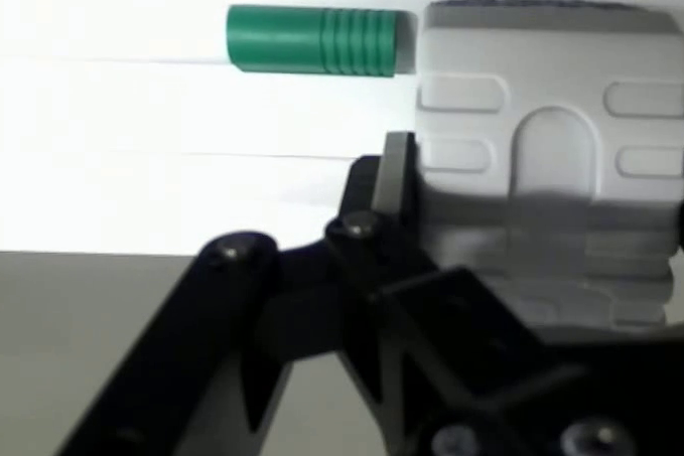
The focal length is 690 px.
The z-distance from the camera to the green-capped marker is 6.9 inches.
The grey eraser lies at roughly 6.1 inches from the camera.
The green-capped marker is approximately 0.7 inches in width.
The span of the green-capped marker along its longest direction is 1.7 inches.
